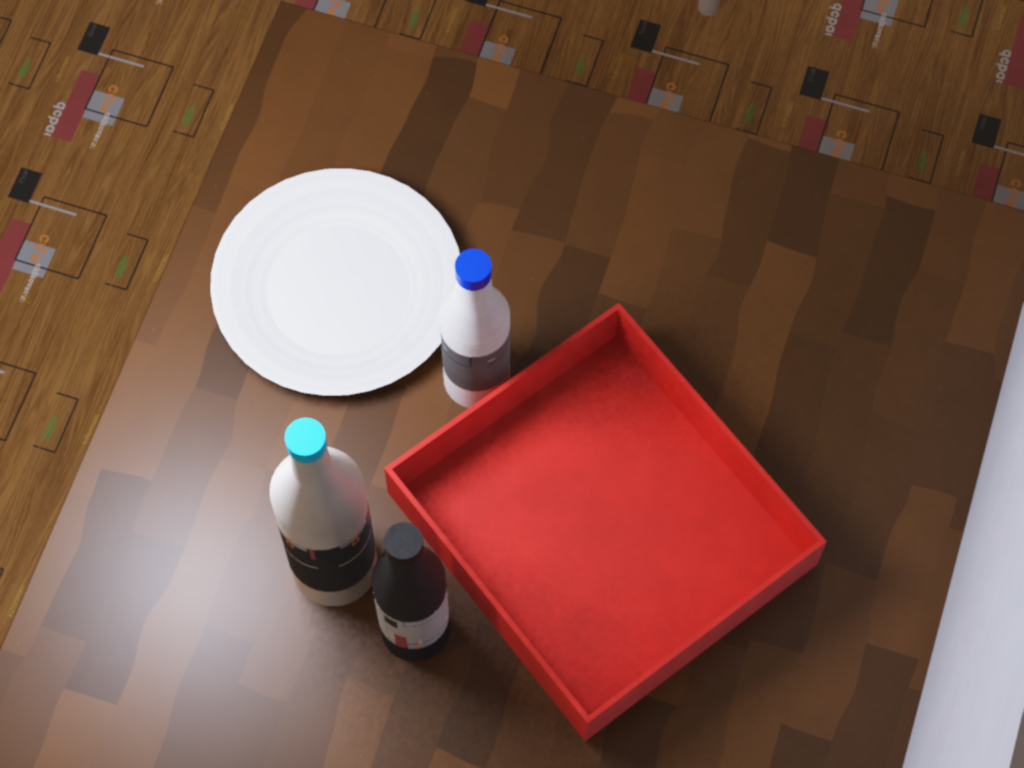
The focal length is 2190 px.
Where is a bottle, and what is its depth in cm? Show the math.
Location: (323, 517)
Edges: (277, 522), (367, 500)
Span in the image = sqrt((367 - 277)**2 + (522 - 500)**2) = 93 px
Actual span ~ 7.3 cm
Distance from the camera = focal length * actual span / span in the image = 2190 * 7.3 / 93 = 171.9 cm
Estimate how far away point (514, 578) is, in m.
1.914
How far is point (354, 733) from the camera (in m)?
1.862
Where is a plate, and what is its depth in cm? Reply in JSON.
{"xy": [334, 281], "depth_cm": 202.6}
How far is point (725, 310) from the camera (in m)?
2.019
